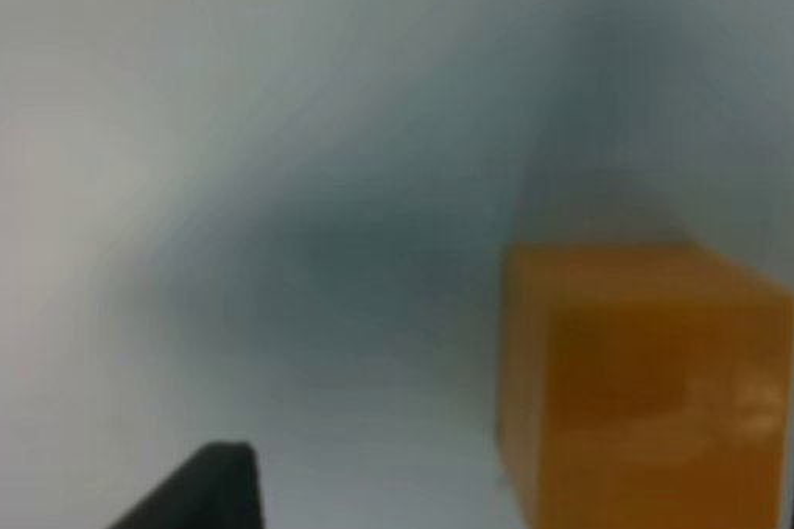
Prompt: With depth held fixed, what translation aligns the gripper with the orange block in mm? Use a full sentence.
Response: You point straight at the orange block after moving 22 mm to the right and 3 mm up.

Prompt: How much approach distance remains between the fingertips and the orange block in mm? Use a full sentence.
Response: In the gripper's forward direction, the gap from the tips to the orange block measures 25 mm.

